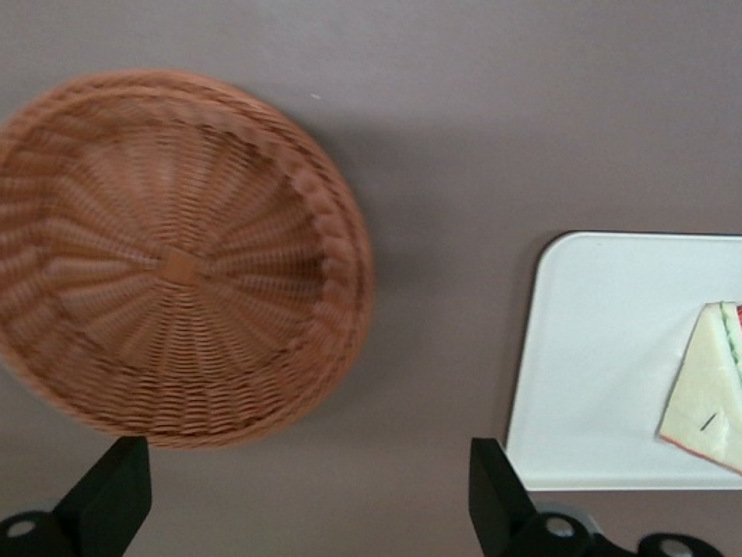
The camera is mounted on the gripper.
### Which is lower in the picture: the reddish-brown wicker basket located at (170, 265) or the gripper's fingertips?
the gripper's fingertips

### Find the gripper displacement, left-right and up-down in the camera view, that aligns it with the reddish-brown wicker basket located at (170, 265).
13.2 cm to the left, 1.1 cm up

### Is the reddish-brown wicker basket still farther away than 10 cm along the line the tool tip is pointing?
yes

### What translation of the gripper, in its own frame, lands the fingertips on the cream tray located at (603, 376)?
24.3 cm to the right, 9.9 cm down, 32.1 cm forward

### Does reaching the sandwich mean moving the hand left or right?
right

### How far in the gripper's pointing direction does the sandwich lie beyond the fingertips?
roughly 26.1 cm

